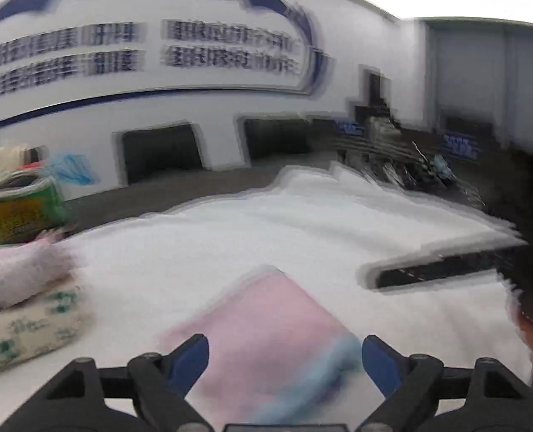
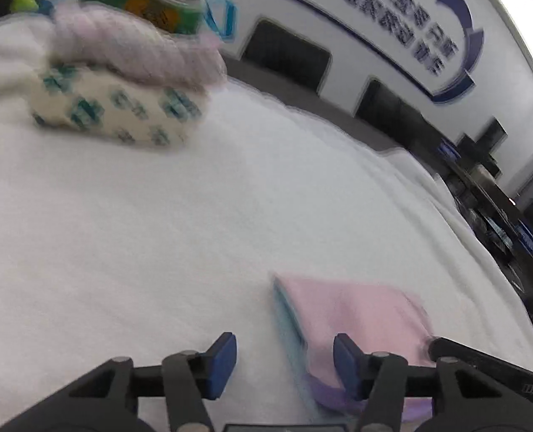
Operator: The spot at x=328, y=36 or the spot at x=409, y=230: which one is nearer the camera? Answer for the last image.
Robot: The spot at x=409, y=230
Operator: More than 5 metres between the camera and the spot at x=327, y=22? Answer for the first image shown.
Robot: No
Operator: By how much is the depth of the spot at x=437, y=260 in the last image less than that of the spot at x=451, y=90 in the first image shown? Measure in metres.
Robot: 3.17 metres
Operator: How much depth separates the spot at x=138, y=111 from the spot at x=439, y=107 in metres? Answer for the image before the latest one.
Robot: Roughly 1.47 metres
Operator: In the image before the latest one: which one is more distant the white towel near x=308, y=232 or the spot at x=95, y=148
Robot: The spot at x=95, y=148
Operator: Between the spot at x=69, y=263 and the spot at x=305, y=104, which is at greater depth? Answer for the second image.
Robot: The spot at x=305, y=104
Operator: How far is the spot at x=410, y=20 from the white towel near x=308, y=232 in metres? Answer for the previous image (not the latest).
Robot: Roughly 4.77 metres
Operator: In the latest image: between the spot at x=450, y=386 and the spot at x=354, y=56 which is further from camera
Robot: The spot at x=354, y=56
